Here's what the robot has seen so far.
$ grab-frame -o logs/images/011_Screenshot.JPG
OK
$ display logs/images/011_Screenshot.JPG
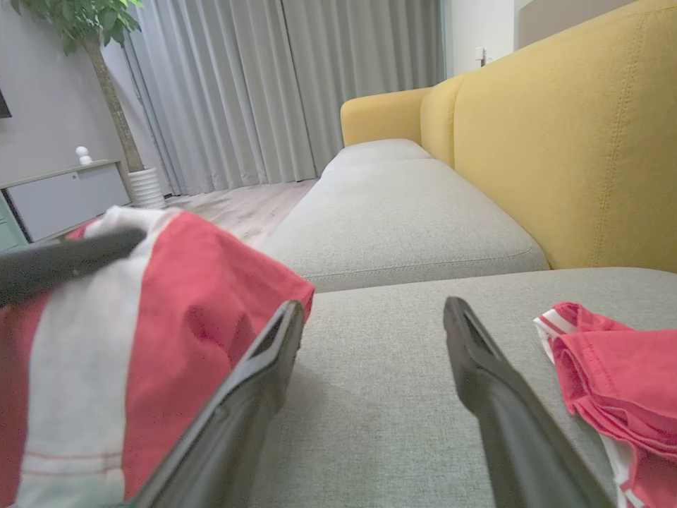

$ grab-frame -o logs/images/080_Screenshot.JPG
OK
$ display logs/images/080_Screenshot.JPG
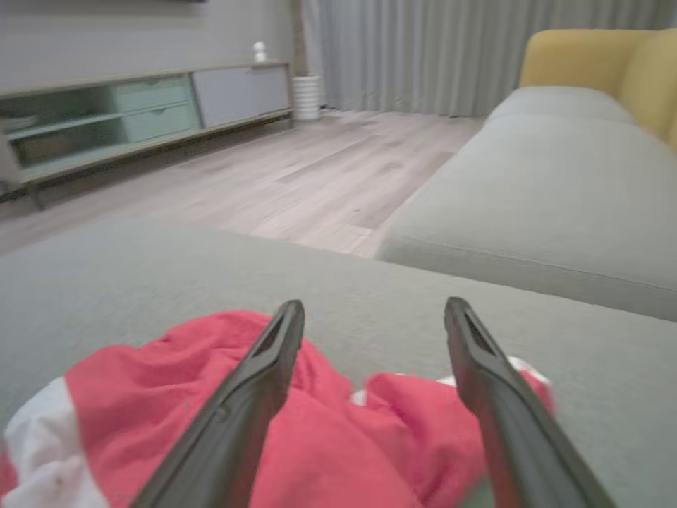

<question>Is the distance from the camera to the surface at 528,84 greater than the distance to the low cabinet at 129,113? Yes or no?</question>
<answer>Yes</answer>
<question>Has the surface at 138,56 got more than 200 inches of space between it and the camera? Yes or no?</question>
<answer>No</answer>
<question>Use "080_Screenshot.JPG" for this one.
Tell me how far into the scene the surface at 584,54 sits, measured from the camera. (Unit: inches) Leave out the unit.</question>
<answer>78.7</answer>
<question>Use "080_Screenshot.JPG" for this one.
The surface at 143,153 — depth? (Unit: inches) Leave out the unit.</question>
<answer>93.8</answer>
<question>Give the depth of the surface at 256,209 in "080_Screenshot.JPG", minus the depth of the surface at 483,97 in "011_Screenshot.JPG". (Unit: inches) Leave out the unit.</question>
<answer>21.7</answer>
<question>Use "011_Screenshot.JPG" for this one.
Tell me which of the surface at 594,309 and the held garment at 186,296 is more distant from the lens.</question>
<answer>surface at 594,309</answer>
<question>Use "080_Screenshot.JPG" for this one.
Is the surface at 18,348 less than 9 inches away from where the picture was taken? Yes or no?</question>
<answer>No</answer>
